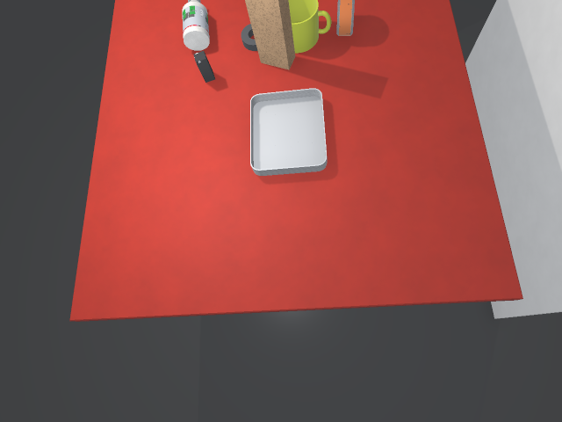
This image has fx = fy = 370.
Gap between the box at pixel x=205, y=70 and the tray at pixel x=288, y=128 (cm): 12.1
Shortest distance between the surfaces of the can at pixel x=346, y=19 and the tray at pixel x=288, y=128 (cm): 14.6
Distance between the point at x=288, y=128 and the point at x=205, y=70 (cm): 23.3
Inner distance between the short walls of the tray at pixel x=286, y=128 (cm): 17.8
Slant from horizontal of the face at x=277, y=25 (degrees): 90
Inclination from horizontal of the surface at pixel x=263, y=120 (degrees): 0
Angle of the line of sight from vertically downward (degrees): 20
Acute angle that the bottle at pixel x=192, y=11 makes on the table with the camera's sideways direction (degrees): 83
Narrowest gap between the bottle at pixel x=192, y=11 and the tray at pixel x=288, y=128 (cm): 19.8
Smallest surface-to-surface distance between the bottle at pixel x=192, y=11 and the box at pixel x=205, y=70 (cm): 7.0
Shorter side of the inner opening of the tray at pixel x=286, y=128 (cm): 15.0
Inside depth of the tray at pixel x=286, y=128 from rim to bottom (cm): 2.5
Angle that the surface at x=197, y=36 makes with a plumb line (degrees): 0
